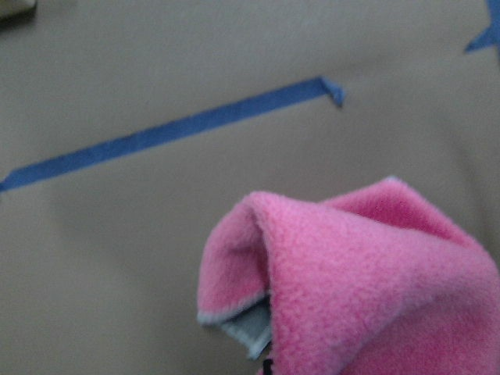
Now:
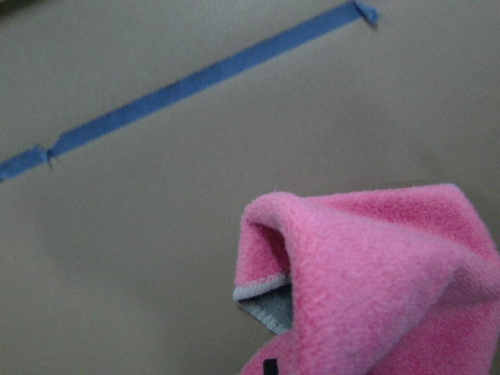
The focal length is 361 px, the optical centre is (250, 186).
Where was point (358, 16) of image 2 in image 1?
[323, 93]
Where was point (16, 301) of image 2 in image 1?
out of view
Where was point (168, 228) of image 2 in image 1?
[112, 276]
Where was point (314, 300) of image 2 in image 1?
moved
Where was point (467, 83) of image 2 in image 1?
[422, 175]
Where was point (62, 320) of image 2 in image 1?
[2, 348]
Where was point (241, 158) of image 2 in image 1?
[191, 218]
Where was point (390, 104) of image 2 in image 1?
[343, 185]
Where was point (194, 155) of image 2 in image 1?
[145, 209]
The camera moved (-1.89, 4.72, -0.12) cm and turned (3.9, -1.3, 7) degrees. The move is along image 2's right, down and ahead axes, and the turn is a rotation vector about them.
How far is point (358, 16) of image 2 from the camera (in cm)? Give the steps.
In image 1: (323, 93)
Lens distortion: small
Without the rotation = (323, 93) rotated by (-3.9, 1.3, -7) degrees = (320, 110)
Disparity in y = 110 − 16 = 94 px
Pixels from centre = 110 − 186 = -76 px
Depth = (focal length × move down − pixels from centre × move ahead) / disparity = (361 × 4.72 − (-76) × (-0.12)) / 94 = (1703.92 − 9.12) / 94 = 1694.8 / 94 = 18.0 cm
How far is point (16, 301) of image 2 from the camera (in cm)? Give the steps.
In image 1: out of view, so can't triangulate
Depth ≈ 20.1 cm
